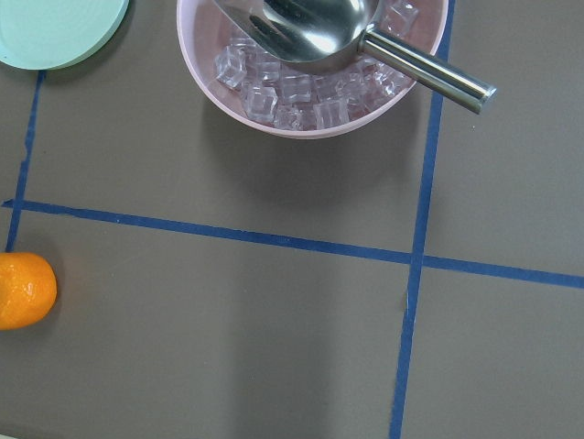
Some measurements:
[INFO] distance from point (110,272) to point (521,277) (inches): 15
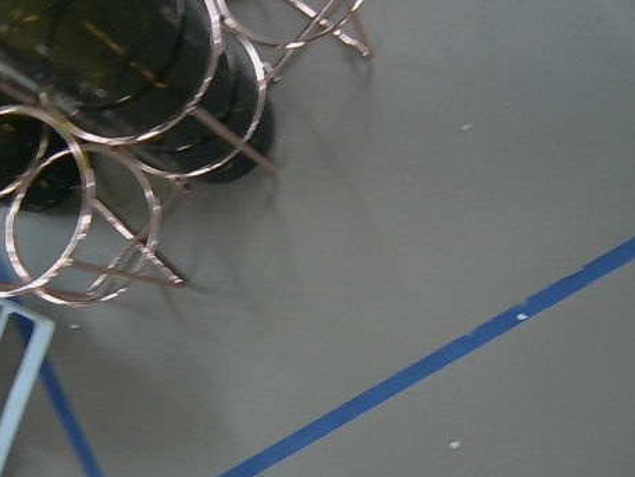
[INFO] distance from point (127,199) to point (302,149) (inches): 5
